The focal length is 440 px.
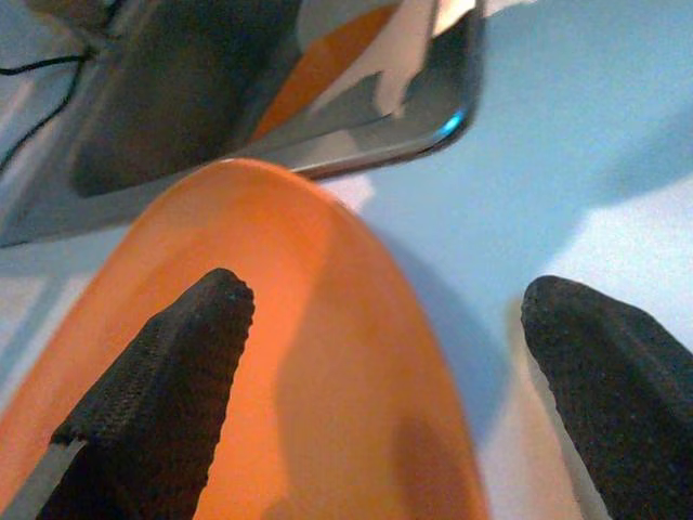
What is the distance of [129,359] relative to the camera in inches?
2.71

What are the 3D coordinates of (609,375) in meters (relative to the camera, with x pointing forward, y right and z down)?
(0.070, 0.042, 0.018)

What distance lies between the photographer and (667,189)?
0.372 feet

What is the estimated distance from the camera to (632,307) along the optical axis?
0.076m

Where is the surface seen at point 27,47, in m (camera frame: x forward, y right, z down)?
(0.483, -0.354, -0.239)

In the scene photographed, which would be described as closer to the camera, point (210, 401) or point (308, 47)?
point (210, 401)

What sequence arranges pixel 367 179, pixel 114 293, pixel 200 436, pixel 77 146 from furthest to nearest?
pixel 77 146, pixel 114 293, pixel 367 179, pixel 200 436

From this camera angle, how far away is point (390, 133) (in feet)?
0.556

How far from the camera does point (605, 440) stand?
0.072 metres

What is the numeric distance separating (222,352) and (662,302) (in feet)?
0.331

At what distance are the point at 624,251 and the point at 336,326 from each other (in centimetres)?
8.0

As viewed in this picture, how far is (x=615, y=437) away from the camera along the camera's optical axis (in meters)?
0.069

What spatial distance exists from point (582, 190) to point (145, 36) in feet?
1.689

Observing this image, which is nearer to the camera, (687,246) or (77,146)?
(687,246)

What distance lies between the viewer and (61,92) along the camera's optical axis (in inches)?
19.27

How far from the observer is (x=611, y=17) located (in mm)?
145

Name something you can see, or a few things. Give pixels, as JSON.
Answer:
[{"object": "plate", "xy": [271, 368]}]

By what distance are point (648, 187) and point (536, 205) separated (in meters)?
0.028
